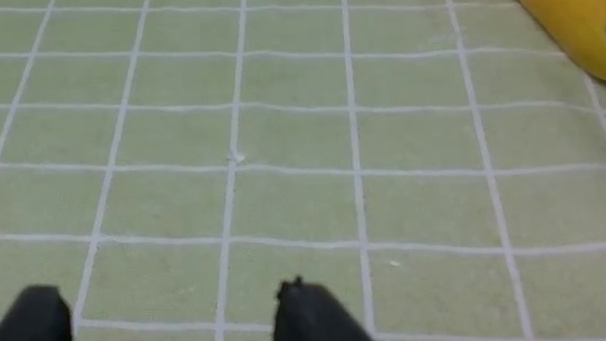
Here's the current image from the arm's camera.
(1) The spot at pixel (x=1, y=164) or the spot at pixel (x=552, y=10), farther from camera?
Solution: spot at pixel (x=552, y=10)
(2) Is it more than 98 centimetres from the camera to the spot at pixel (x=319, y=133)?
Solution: No
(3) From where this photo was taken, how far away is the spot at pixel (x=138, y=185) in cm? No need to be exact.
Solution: 37
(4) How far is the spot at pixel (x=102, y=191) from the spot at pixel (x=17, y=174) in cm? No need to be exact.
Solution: 4
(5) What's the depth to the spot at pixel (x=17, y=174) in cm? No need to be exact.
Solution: 37
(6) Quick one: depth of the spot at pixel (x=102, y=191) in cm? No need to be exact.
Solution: 37
